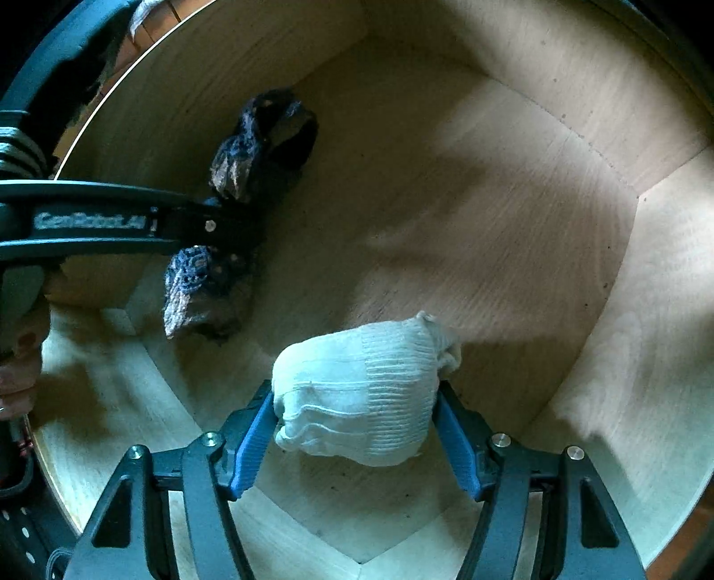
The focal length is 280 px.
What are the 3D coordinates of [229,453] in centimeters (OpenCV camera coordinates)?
(-4.0, 4.6, 7.2)

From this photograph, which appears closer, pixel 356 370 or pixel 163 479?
pixel 163 479

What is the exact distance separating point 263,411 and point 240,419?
1.2 centimetres

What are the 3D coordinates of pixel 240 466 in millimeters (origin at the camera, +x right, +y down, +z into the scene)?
(-35, 48, 68)

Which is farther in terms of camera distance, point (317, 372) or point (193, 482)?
point (317, 372)

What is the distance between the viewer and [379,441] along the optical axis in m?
0.107

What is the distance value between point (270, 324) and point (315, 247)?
6.2cm

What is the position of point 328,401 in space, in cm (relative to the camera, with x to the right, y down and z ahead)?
(-1.0, 3.7, 10.3)

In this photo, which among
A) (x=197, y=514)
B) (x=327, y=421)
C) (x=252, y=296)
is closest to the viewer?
(x=197, y=514)

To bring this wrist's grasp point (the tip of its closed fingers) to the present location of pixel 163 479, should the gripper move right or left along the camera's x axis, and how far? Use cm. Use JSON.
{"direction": "left", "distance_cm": 6.2}

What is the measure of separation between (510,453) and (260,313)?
174mm

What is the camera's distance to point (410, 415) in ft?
0.344

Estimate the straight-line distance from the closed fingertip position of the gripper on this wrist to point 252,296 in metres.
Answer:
0.108

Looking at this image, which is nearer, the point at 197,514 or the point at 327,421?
the point at 197,514

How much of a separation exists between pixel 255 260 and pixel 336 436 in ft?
0.459

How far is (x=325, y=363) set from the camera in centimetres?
10.8

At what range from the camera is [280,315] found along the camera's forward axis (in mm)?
187

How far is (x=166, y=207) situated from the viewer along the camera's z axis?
119 mm

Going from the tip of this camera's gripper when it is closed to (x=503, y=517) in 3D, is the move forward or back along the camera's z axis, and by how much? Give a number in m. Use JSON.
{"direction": "back", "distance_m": 0.083}

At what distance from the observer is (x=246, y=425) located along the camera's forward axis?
0.086 metres

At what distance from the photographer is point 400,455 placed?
110 mm

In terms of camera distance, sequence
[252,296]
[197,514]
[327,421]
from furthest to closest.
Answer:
[252,296] → [327,421] → [197,514]

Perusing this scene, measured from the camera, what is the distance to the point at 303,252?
0.619 ft

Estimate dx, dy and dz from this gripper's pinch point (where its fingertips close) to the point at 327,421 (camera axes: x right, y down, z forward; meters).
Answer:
(-0.012, 0.010, -0.025)

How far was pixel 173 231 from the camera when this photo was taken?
0.124 meters

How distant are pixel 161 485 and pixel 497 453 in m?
0.110

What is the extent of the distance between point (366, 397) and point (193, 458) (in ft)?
0.220
